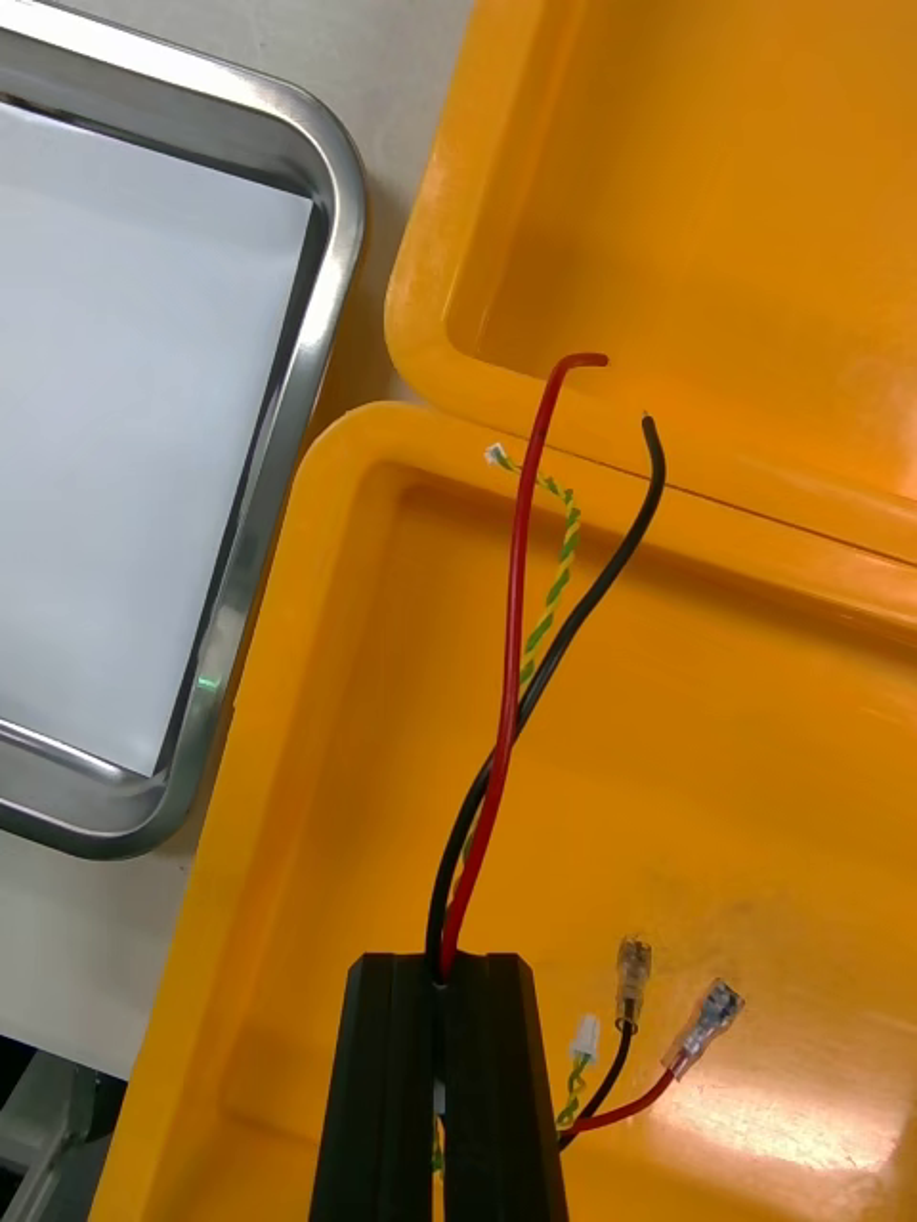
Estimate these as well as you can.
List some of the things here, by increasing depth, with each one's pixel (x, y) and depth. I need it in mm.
stainless steel tray: [106, 79], 229 mm
yellow plastic tray: [717, 201], 242 mm
white paper sheet: [144, 294], 258 mm
yellow plastic tray: [719, 770], 269 mm

